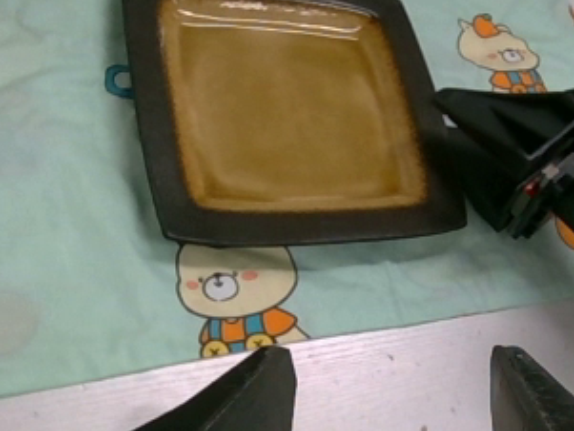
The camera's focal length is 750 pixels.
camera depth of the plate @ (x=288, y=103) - 488 millimetres
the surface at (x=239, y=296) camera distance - 422 millimetres
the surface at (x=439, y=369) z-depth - 439 millimetres
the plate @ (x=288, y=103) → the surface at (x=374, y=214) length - 93 millimetres
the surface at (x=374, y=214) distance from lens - 453 millimetres
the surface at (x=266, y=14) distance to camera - 507 millimetres
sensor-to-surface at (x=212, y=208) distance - 429 millimetres
